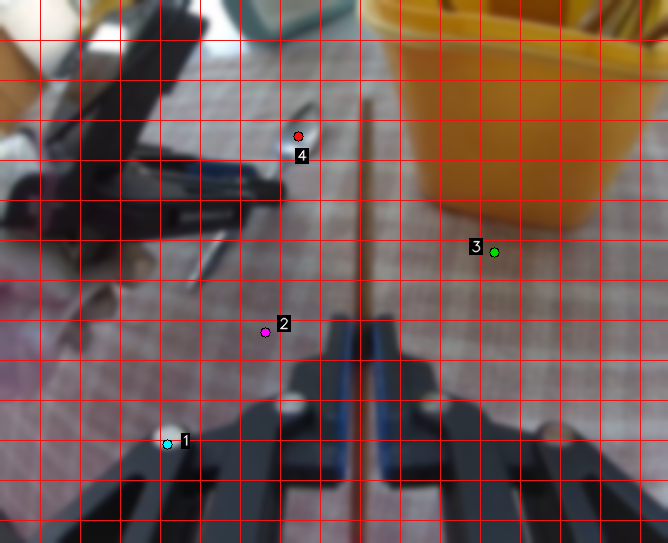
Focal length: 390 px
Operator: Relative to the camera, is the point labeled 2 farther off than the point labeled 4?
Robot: No
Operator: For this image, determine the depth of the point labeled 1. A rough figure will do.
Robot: About 7 centimeters
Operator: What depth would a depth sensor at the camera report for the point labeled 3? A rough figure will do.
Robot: About 22 centimeters
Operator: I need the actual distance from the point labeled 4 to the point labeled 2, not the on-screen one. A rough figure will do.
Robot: About 15 centimeters
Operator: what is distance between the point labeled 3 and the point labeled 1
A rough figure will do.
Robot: About 20 centimeters
